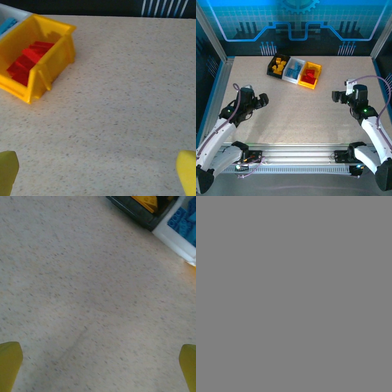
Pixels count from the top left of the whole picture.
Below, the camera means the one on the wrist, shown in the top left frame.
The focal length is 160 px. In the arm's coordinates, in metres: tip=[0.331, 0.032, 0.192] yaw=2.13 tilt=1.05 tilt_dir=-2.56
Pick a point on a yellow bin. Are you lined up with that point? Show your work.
Yellow bin: pixel (51, 61)
Spot straight below the gripper: (101, 188)
Error right in the picture: about -0.091 m
Error up in the picture: about 0.211 m
Picture right, in the arm's axes = (cos(yaw), sin(yaw)) = (cos(2.13), sin(2.13)) = (-0.531, 0.848)
Picture up, in the arm's axes = (-sin(yaw), cos(yaw)) = (-0.848, -0.531)
Move = error right * picture right + error up * picture up = -0.091 * (-0.531, 0.848) + 0.211 * (-0.848, -0.531) = (-0.131, -0.189) m
Target = tip + move = (0.331, 0.032) + (-0.131, -0.189) = (0.200, -0.157) m
Length of the move = sqrt((-0.131)^2 + (-0.189)^2) = 0.230 m
Lined up (within 0.02 m)? 0.230 >= 0.02, so no
